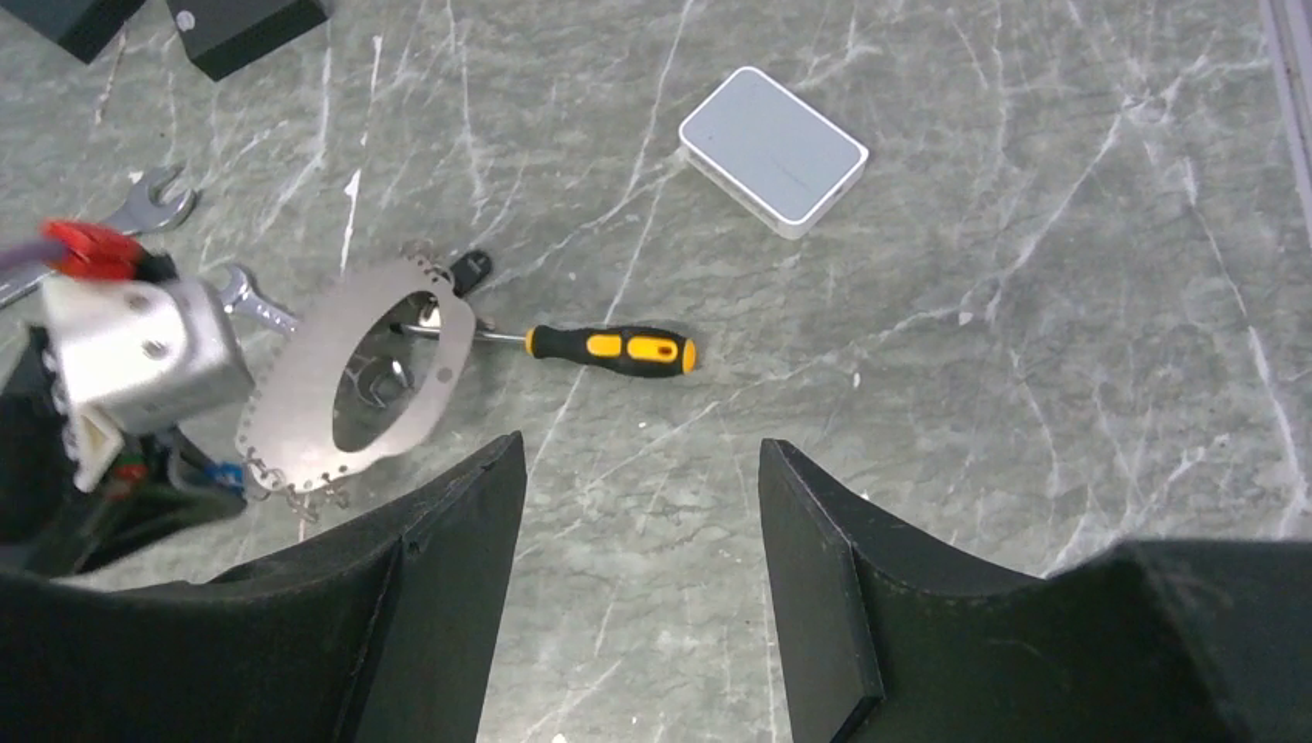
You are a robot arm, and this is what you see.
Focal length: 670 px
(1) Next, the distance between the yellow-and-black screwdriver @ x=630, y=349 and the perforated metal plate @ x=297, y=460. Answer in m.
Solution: Roughly 0.199 m in a straight line.
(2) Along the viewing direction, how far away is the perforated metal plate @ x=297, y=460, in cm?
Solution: Depth: 37.9 cm.
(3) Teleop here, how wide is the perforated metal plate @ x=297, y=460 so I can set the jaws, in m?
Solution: Best guess: 0.152 m.
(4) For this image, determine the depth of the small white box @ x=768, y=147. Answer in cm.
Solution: Roughly 41.5 cm from the viewpoint.
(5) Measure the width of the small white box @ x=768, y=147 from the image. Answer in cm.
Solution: roughly 7.5 cm
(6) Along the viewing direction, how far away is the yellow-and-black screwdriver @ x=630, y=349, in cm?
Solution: Roughly 39.0 cm from the viewpoint.
